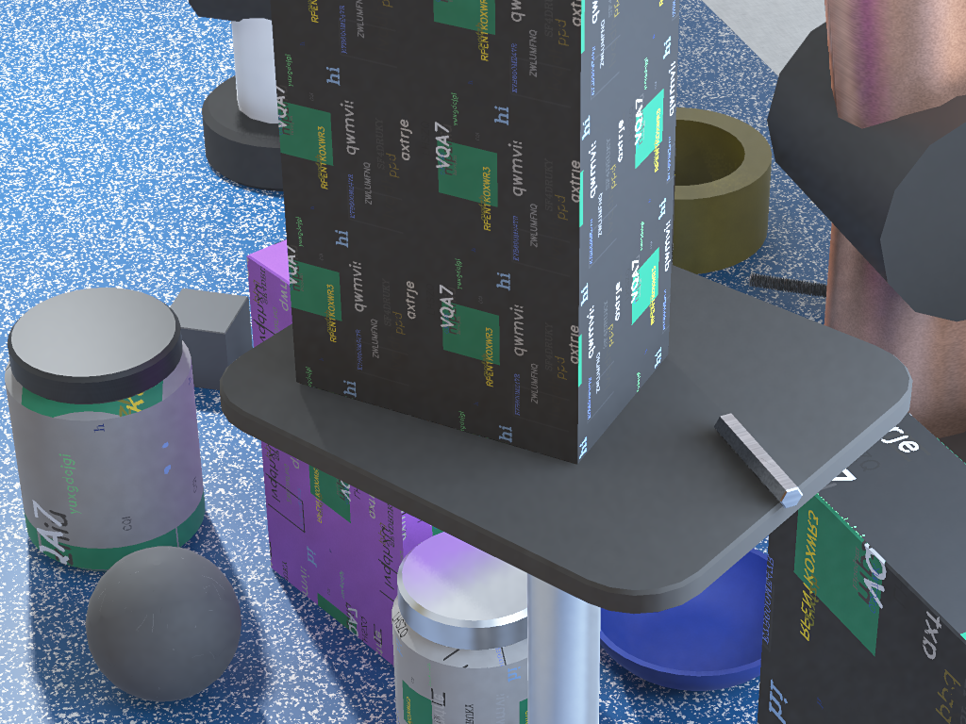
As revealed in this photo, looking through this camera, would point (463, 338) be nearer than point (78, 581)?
Yes

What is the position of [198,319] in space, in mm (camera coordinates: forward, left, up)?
(1272, 145, 22)

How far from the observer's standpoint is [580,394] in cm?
68.6

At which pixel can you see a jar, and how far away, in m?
(459, 636), 0.961 m

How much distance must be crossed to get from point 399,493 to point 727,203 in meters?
0.689

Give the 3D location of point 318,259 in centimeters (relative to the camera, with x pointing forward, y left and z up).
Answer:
(70.5, 4.7, 2.9)

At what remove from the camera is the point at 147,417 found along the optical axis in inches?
43.89

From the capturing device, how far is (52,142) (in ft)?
4.940

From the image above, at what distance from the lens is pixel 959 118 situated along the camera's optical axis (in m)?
1.064

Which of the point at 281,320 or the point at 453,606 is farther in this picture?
the point at 281,320

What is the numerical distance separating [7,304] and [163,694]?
0.364 metres

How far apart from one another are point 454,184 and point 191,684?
44.7 cm

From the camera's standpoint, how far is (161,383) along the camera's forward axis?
3.676ft

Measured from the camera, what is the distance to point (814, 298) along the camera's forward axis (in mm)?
1348

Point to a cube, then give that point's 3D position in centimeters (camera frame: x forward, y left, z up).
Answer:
[213, 332], at (126.3, 13.6, 1.5)

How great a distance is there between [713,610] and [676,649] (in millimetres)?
32

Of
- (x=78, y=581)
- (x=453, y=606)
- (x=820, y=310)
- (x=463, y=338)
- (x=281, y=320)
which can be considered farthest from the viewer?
(x=820, y=310)

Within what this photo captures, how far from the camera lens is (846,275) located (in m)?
1.153

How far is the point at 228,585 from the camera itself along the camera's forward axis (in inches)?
42.22
